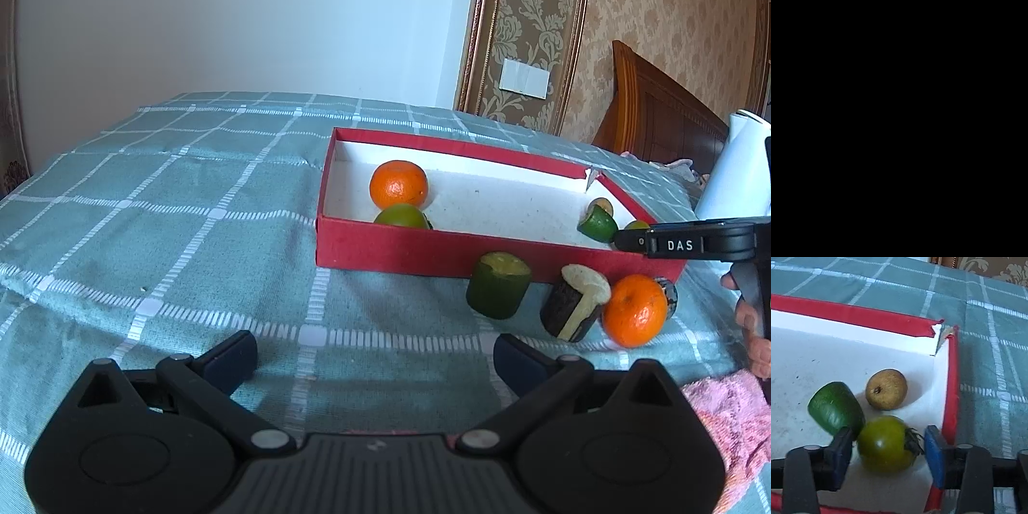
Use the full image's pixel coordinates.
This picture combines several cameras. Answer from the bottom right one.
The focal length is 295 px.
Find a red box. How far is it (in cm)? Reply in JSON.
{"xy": [812, 308], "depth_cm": 27.6}
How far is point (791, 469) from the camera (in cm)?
7.8
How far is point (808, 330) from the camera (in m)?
0.281
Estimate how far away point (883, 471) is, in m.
0.149
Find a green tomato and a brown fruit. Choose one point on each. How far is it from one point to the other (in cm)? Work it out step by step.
Green tomato: pixel (885, 445), depth ≈ 13.6 cm
Brown fruit: pixel (886, 389), depth ≈ 19.8 cm
Gap in the image plane ≈ 2.2 cm
Depth gap = 19.8 - 13.6 = 6.2 cm
Total distance = √(gap in the image plane² + depth gap²) = √(2.2² + 6.2²) = 6.6 cm
